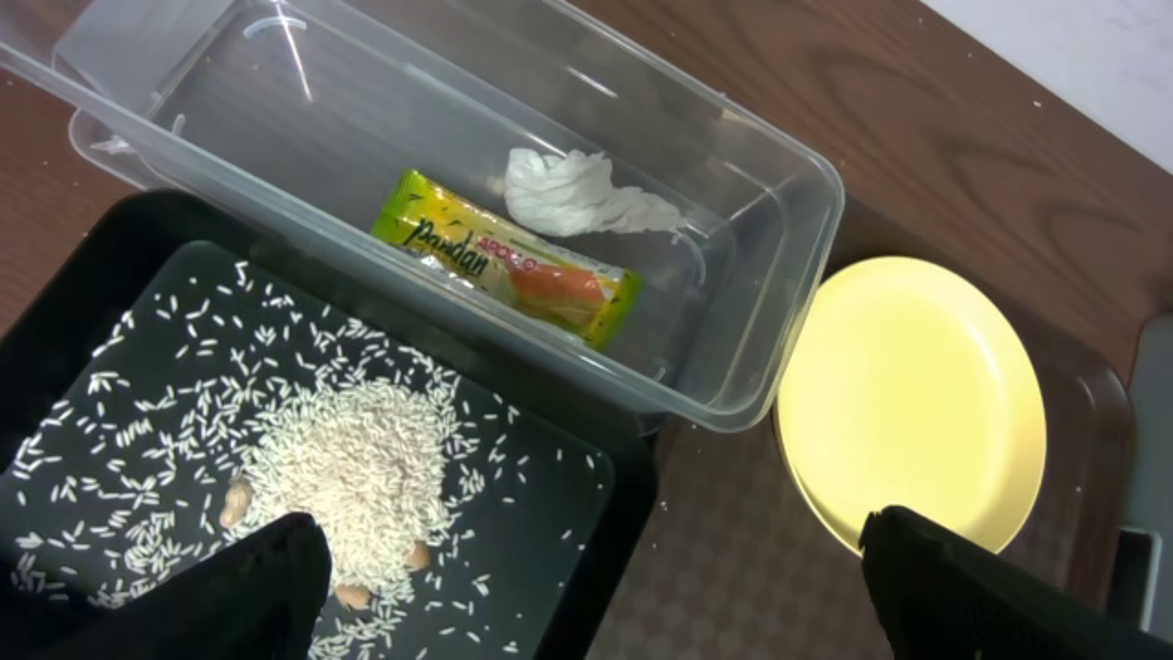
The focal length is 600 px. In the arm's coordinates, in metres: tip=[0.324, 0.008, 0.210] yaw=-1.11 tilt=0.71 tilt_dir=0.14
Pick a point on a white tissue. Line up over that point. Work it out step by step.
White tissue: at (563, 200)
Spot straight below the gripper: (477, 484)
Gap right in the picture ~ 0.034 m
Gap up in the picture ~ 0.141 m
Picture right, in the arm's axes = (cos(yaw), sin(yaw)) = (cos(-1.11), sin(-1.11)) = (0.445, -0.896)
Picture up, in the arm's axes = (-sin(yaw), cos(yaw)) = (0.896, 0.445)
Move = gap right * picture right + gap up * picture up = 0.034 * (0.445, -0.896) + 0.141 * (0.896, 0.445) = (0.141, 0.032) m
Target = tip + move = (0.324, 0.008) + (0.141, 0.032) = (0.465, 0.040) m
Length of the move = sqrt(0.141**2 + 0.032**2) = 0.145 m
Lined up before moving (within 0.02 m)? 0.145 >= 0.02, so no
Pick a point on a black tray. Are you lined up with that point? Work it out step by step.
Black tray: at (165, 246)
Spot straight below the gripper: (477, 484)
Gap right in the picture ~ -0.152 m
Gap up in the picture ~ 0.109 m
Picture right, in the arm's axes = (cos(yaw), sin(yaw)) = (cos(-1.11), sin(-1.11)) = (0.445, -0.896)
Picture up, in the arm's axes = (-sin(yaw), cos(yaw)) = (0.896, 0.445)
Move = gap right * picture right + gap up * picture up = -0.152 * (0.445, -0.896) + 0.109 * (0.896, 0.445) = (0.030, 0.185) m
Target = tip + move = (0.324, 0.008) + (0.030, 0.185) = (0.354, 0.193) m
Length of the move = sqrt(0.030**2 + 0.185**2) = 0.187 m
Lined up (within 0.02 m)? 0.187 >= 0.02, so no
